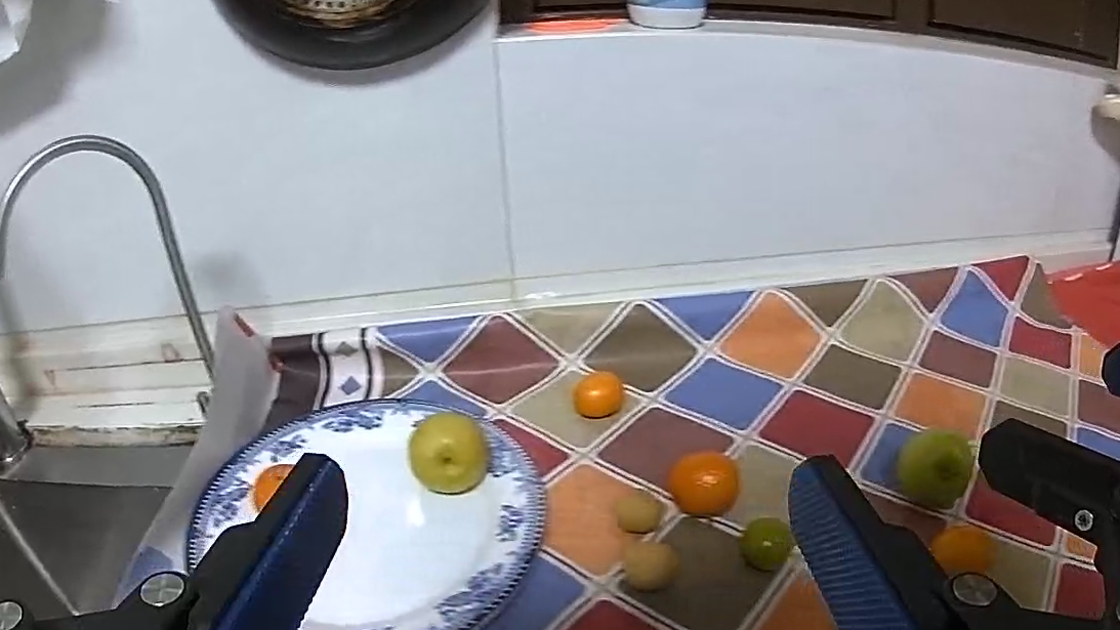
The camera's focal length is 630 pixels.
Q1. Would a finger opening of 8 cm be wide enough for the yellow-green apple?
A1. Yes.

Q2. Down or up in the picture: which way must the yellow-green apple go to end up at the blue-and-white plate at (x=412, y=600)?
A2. Down.

